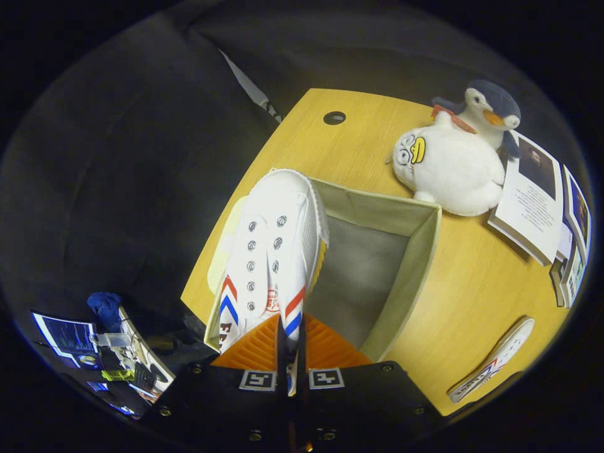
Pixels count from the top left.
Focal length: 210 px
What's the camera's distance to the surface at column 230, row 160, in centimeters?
85.3
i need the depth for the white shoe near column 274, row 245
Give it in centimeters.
13.6
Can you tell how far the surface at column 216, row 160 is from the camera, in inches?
31.4
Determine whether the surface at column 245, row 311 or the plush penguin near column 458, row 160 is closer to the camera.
surface at column 245, row 311
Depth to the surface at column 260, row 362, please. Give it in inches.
3.0
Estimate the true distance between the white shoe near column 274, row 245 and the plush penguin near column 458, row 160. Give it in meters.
0.283
